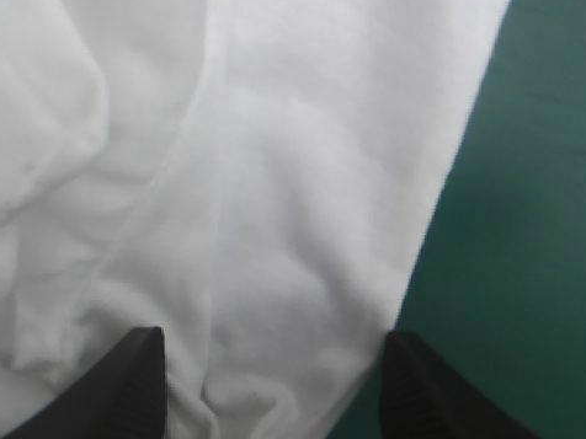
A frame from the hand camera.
[request] Checking: how far is the T-shirt at pixel (244, 426) from my camera right now? Tell me briefly.
[reply] It's 0.13 m away.
[request] How far away does the spot at pixel (196, 79) sit from the point where this was shot? Tell me briefly.
[reply] It's 0.11 m away.
[request] depth of the spot at pixel (156, 95)
Tell me briefly.
[reply] 0.11 m.
[request] How far is the T-shirt at pixel (244, 426) to the spot at pixel (182, 321)? Tell me briefly.
[reply] ~0.03 m
[request] depth from camera for the spot at pixel (182, 321)
Tell me briefly.
[reply] I'd estimate 0.12 m.
